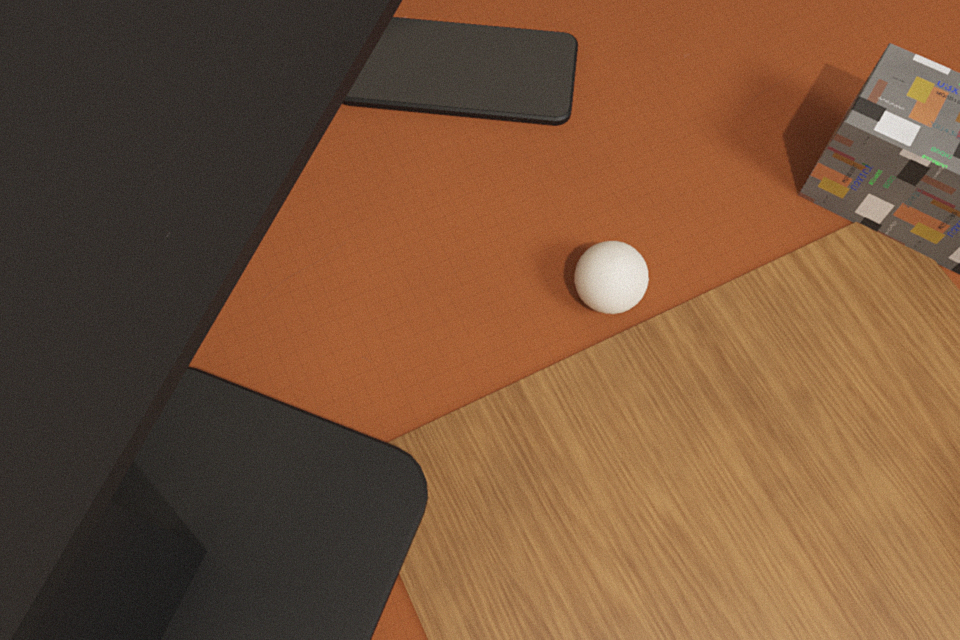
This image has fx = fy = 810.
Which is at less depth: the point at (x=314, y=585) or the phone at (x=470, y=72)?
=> the point at (x=314, y=585)
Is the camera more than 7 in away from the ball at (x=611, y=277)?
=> yes
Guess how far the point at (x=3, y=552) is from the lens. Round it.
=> 9 in
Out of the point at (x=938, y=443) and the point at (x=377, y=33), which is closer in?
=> the point at (x=377, y=33)
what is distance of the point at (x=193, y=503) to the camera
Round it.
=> 16 in
